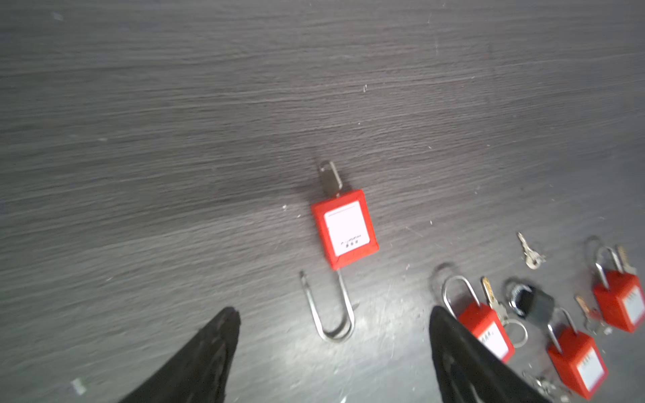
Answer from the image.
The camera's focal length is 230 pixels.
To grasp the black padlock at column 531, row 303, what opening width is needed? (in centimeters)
roughly 3.1 centimeters
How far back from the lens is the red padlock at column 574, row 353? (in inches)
roughly 8.7 inches
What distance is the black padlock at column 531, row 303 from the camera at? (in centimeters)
roughly 22.0 centimeters
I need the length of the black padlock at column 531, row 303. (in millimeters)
roughly 47 millimeters
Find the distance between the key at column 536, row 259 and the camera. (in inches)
roughly 9.2 inches
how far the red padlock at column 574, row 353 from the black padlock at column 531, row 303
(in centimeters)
roughly 6.5 centimeters
